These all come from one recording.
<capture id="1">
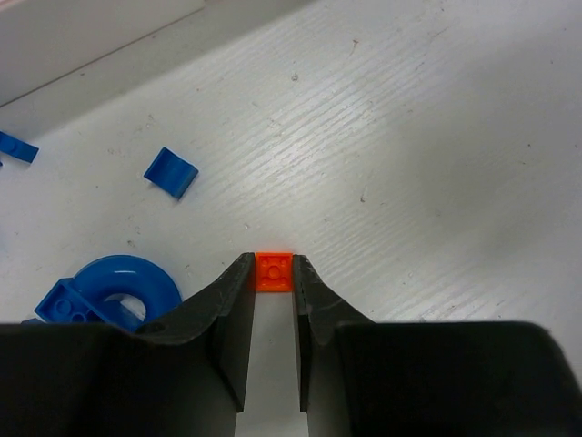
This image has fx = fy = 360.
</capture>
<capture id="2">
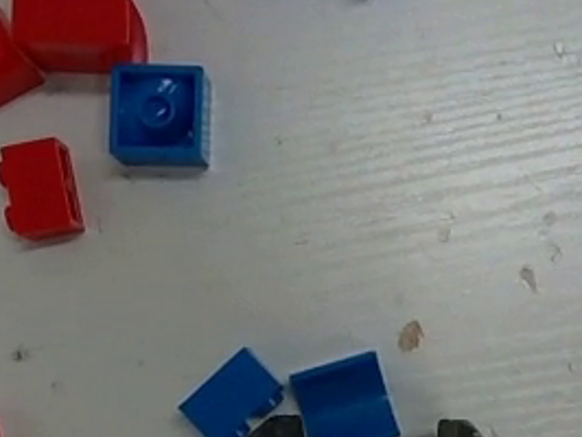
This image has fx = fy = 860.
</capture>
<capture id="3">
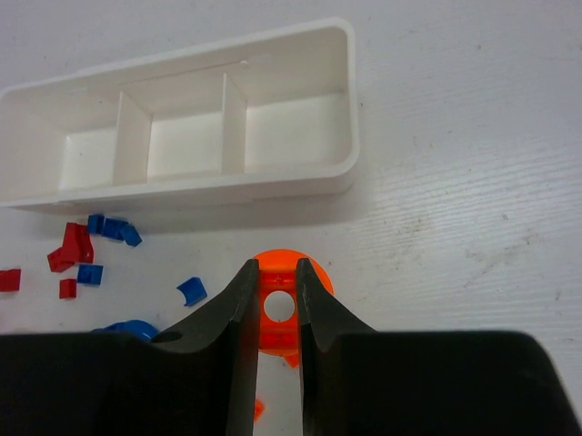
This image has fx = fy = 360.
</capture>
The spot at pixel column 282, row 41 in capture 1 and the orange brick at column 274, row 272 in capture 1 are 10.6cm apart.
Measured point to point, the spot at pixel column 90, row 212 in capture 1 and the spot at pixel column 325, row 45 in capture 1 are 13.1cm apart.
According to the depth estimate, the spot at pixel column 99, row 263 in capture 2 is 16.1cm from the camera.
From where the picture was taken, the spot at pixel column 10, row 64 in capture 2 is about 15.9cm away.
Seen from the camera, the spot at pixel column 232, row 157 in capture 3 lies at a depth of 24.8cm.
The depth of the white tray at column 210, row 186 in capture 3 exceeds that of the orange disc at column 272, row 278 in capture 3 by 6.0cm.
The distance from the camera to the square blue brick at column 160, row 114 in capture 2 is 15.8cm.
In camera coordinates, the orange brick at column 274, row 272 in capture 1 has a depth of 15.2cm.
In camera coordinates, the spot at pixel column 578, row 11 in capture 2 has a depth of 16.2cm.
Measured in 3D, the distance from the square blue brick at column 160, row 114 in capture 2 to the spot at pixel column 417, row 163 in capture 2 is 4.6cm.
